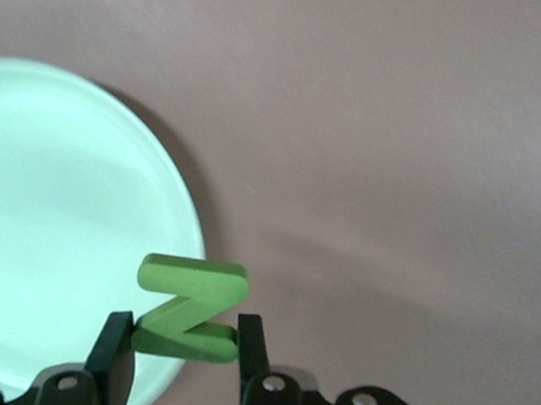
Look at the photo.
How far are pixel x=468, y=165 and pixel x=133, y=0 from each other?
1) 126 millimetres 2) 184 millimetres
=> 2
please estimate depth for pixel x=374, y=376
1) 592 millimetres 2) 283 millimetres
=> 2
What's the 3D distance pixel x=263, y=195 to pixel x=505, y=179?
1) 116 millimetres 2) 578 millimetres 3) 199 millimetres 4) 339 millimetres
=> 1
How far away from the viewer does pixel x=468, y=165 sit?
1) 260 millimetres 2) 119 millimetres 3) 55 millimetres
=> 1
If you measured straight from pixel x=316, y=146 to pixel x=374, y=376 with a ruler, what would you get?
1) 124 millimetres 2) 28 millimetres 3) 59 millimetres
=> 1
camera to pixel x=505, y=179 distance pls
1) 260 millimetres 2) 450 millimetres 3) 87 millimetres 4) 150 millimetres
=> 1
